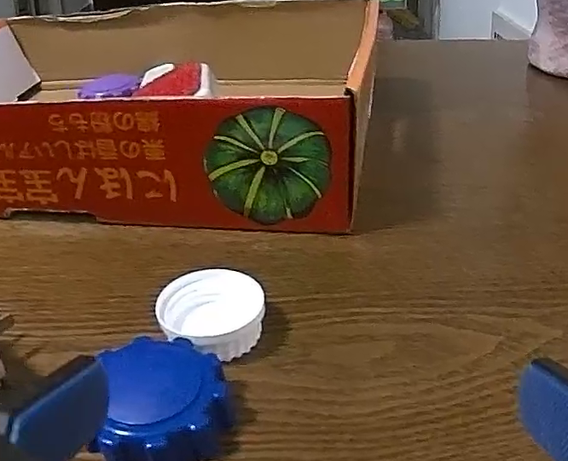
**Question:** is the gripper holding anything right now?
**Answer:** No, the jaws are open and nothing is gripped between them.

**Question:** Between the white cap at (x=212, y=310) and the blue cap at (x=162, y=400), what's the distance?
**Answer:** 49 mm

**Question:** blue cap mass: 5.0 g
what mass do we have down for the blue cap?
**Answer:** 5.0 g

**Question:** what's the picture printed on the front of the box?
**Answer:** It's a round green pumpkin-like shape with lighter yellow-green stripes.

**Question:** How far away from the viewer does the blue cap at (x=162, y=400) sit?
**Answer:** 194 mm

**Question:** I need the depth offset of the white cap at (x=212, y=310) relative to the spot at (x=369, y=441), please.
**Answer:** 37 mm

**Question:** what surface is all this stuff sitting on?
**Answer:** a brown wood-grain tabletop

